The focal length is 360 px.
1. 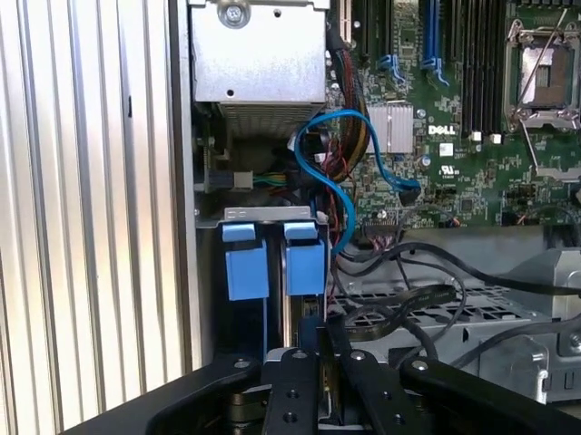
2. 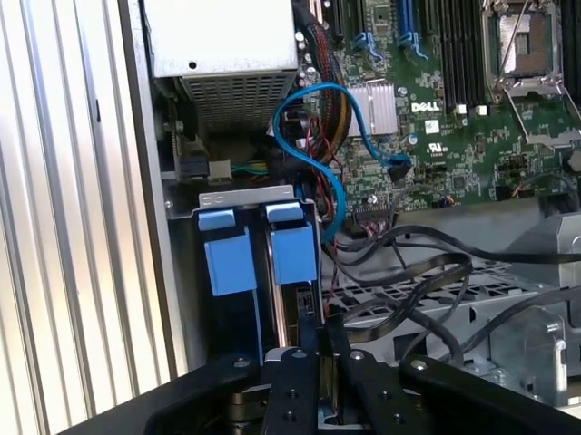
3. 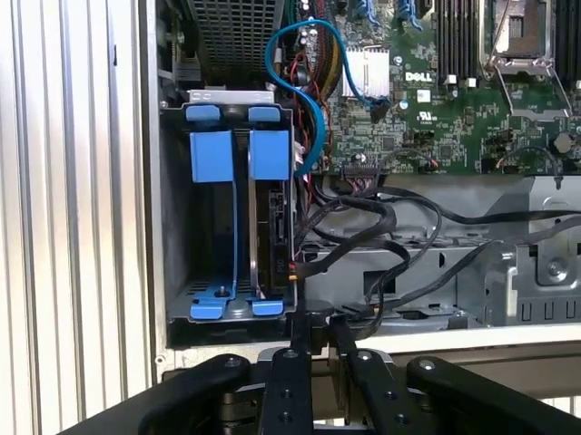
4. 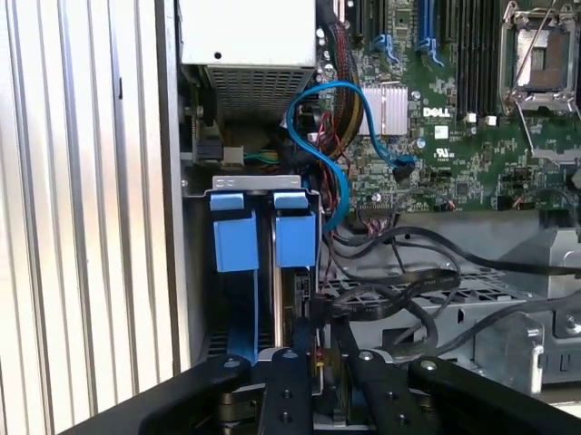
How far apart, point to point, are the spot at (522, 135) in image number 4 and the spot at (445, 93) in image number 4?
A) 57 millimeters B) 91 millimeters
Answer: B
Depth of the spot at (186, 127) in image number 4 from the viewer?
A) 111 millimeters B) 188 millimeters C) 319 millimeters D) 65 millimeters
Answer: B
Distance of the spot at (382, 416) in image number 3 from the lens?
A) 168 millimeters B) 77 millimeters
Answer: B
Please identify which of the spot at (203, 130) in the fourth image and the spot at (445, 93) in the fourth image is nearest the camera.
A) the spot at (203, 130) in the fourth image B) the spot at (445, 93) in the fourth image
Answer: A
